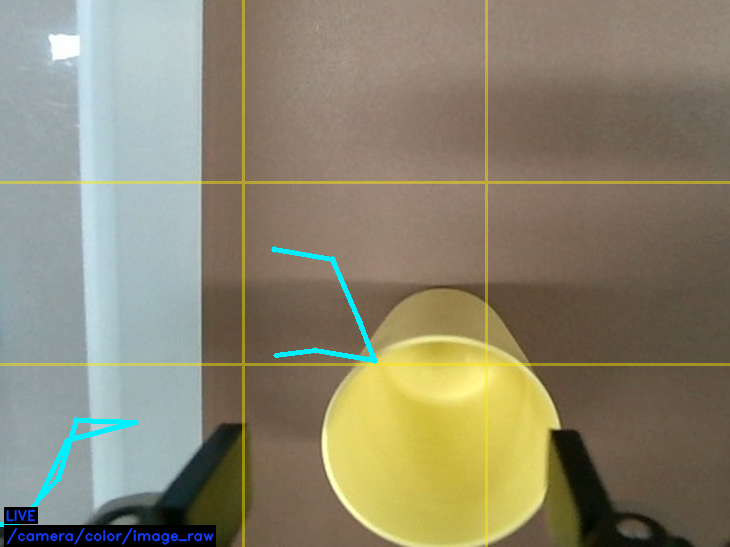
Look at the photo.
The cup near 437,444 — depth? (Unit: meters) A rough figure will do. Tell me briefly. Roughly 0.27 m from the viewpoint.
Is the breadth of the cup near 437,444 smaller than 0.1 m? Yes
